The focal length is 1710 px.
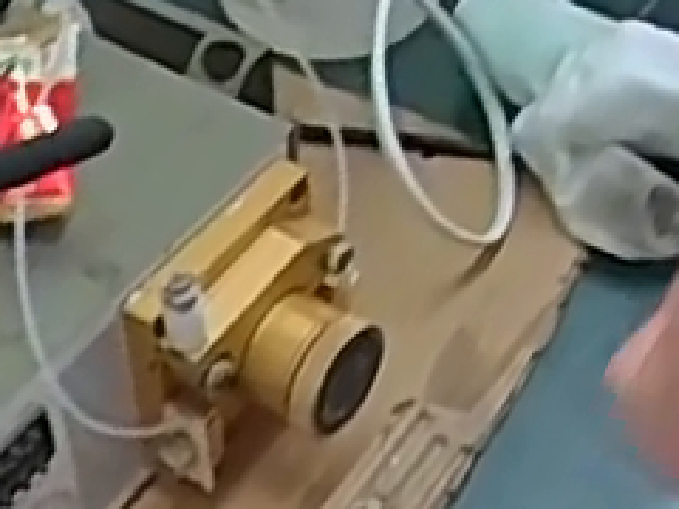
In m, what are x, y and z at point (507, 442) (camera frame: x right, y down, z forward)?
(0.046, 0.051, 0.469)

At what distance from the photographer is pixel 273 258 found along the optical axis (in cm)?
43.5

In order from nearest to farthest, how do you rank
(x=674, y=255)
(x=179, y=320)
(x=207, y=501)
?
(x=179, y=320) < (x=207, y=501) < (x=674, y=255)

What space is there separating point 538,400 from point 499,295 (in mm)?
38

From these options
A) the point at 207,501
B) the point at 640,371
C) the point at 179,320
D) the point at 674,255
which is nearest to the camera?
the point at 640,371

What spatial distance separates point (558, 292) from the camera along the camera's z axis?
503 mm

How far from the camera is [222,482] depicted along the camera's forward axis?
0.453 meters

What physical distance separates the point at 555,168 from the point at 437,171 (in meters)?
0.048

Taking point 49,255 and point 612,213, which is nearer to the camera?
point 49,255

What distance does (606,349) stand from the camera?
1.596 ft

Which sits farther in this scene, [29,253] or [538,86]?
[538,86]

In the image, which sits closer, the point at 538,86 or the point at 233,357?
the point at 233,357

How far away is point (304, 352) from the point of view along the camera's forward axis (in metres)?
0.434

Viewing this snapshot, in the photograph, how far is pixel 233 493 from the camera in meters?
0.454

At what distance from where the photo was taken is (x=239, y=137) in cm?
44.9

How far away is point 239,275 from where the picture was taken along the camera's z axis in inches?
16.93

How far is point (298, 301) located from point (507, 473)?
7.6 centimetres

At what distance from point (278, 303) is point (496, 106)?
0.127 m

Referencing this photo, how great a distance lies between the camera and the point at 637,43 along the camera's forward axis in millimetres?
520

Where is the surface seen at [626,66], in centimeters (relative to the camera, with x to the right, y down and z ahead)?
(8.5, -5.6, 50.6)

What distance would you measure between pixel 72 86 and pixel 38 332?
7.9 cm

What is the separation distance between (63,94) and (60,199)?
0.034 metres

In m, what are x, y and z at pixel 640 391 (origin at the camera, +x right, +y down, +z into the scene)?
(0.063, 0.029, 0.358)
